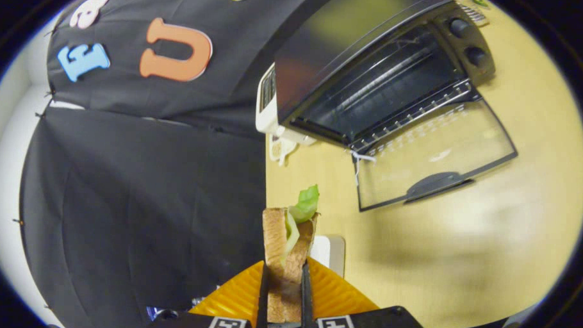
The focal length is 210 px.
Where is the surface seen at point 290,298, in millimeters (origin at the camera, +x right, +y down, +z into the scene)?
(0, 102, 110)

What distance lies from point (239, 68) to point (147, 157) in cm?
56.4

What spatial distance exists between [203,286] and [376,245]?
2.717 feet

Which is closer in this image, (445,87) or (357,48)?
(357,48)

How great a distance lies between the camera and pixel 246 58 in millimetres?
601

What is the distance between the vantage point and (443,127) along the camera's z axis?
0.278 meters

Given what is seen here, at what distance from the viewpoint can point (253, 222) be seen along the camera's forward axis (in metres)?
0.921

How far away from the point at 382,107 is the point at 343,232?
306 millimetres

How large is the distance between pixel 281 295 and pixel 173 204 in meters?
0.812

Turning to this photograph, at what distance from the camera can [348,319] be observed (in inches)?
2.23

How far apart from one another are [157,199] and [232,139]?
469 millimetres

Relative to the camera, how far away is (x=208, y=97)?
0.735 meters

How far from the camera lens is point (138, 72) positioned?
0.559m

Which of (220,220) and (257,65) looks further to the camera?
(220,220)

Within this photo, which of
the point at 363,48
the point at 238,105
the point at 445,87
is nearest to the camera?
the point at 363,48

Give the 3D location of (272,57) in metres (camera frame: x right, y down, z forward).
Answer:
(-0.059, -0.413, 0.602)

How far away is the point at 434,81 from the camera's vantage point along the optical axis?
0.269 m

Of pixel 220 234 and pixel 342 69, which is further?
pixel 220 234

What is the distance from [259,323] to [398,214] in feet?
1.072

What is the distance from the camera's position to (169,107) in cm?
74.6

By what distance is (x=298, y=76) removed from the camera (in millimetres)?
292

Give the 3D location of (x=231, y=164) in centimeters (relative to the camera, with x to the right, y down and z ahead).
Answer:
(-27.6, 0.2, 92.8)

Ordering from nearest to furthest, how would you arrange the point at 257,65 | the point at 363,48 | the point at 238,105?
the point at 363,48
the point at 257,65
the point at 238,105
